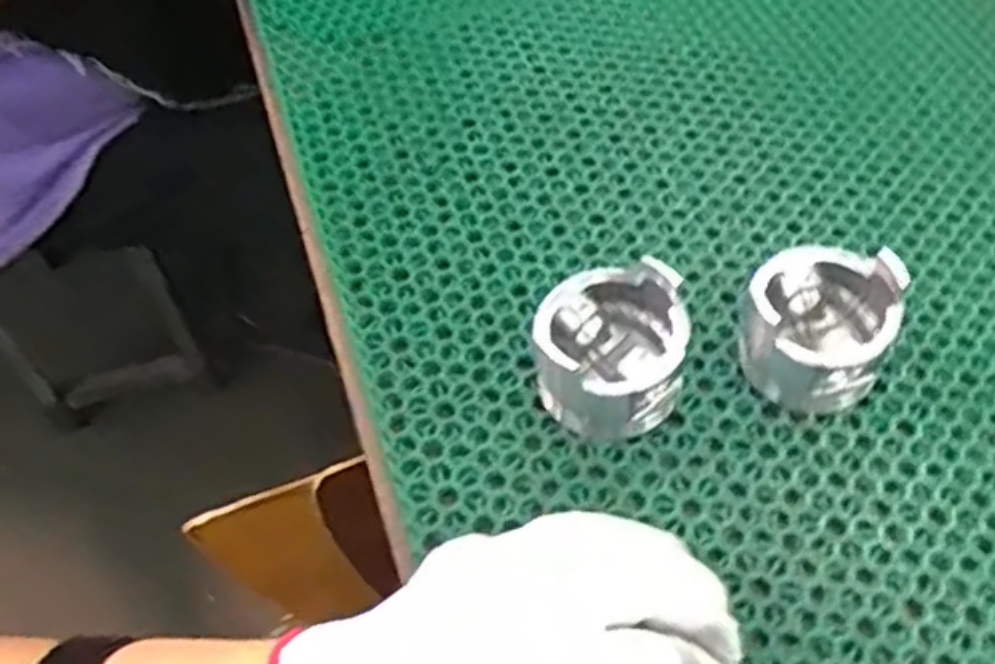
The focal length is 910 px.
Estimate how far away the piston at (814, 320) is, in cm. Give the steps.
Endpoints: (739, 323), (903, 323)
Physical size ≈ 7.3 cm
Size in pixels = 903 - 739 = 164 px
Distance = focal length · physical size / size in pixels = 910 · 7.3 / 164 = 40.5 cm
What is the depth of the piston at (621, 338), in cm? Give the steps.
Endpoints: (611, 266), (611, 443)
Physical size ≈ 7.7 cm
Size in pixels = 443 - 266 = 177 px
Distance = focal length · physical size / size in pixels = 910 · 7.7 / 177 = 39.6 cm
